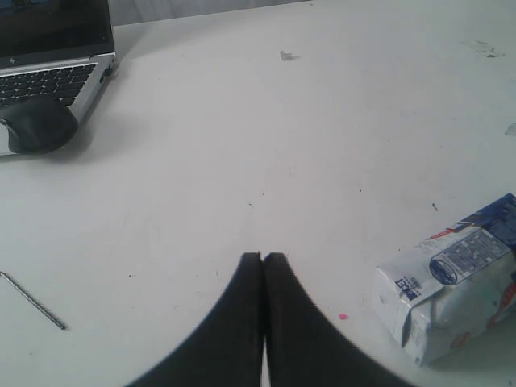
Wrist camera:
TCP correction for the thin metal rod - left: 17.2 cm and down: 10.9 cm
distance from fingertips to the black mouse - 36.0 cm
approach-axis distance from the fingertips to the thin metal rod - 14.2 cm
